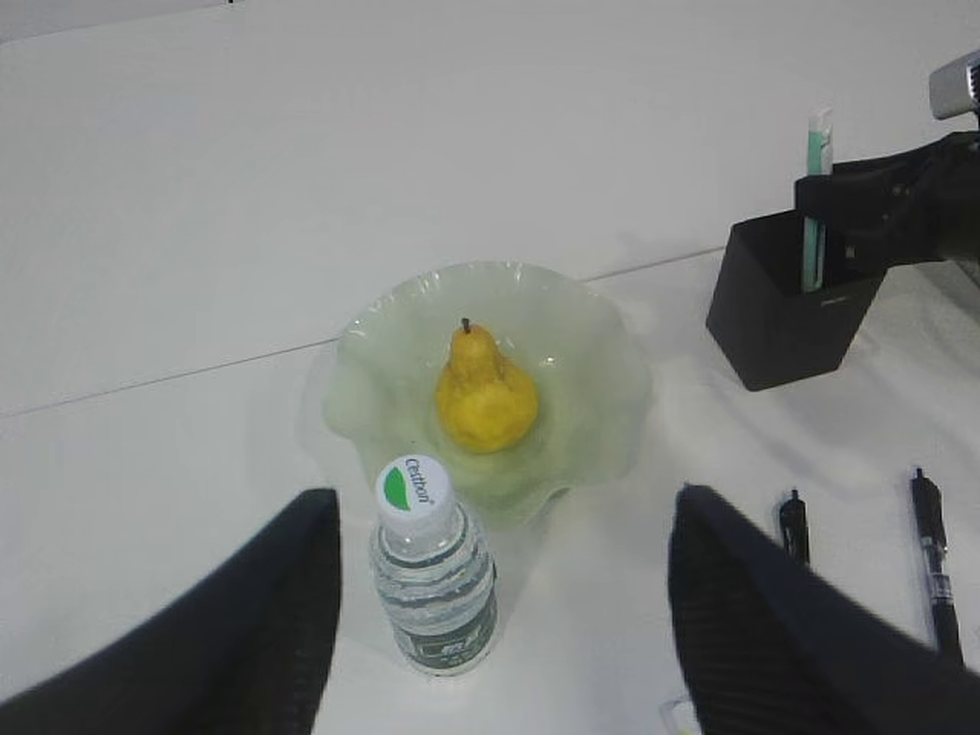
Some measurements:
Camera-wise, the bottle at (431, 558) or the yellow pear at (484, 394), which is closer? Format: JSON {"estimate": "bottle"}
Looking at the picture, what's the actual width of the yellow pear at (484, 394), in cm? A rough figure will do. Format: JSON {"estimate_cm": 7}
What is the distance between the camera and the black pen at (927, 498), in cm? A rough figure will do. Format: JSON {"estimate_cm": 48}
Straight-line distance, the yellow pear at (484, 394) to the bottle at (431, 558), in cm? A rough figure will do. Format: JSON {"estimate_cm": 17}
